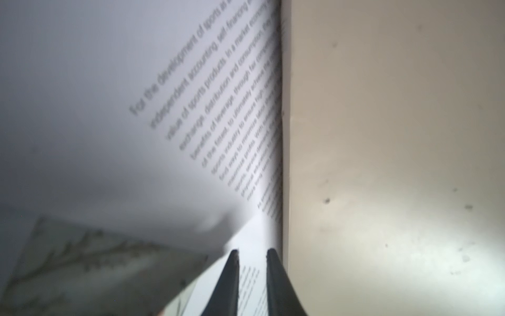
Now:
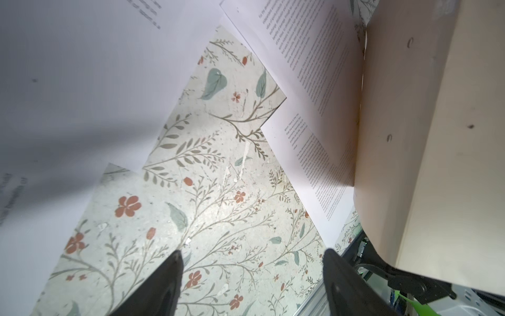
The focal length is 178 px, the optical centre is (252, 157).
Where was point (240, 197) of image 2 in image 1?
out of view
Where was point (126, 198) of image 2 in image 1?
out of view
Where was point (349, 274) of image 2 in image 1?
on the gripper
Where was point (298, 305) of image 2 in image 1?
out of view
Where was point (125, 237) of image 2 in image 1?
out of view
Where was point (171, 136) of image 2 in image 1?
out of view
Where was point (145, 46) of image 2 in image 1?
out of view
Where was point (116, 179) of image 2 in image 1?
out of view
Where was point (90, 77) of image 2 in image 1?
out of view
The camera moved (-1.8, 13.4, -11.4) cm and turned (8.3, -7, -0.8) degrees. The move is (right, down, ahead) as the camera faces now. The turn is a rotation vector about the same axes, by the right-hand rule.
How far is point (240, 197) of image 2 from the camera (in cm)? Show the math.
Same point in image 1: out of view, so can't triangulate
Estimated depth ≈ 20.0 cm
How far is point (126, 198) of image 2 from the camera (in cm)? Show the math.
Same point in image 1: out of view, so can't triangulate
Estimated depth ≈ 13.4 cm
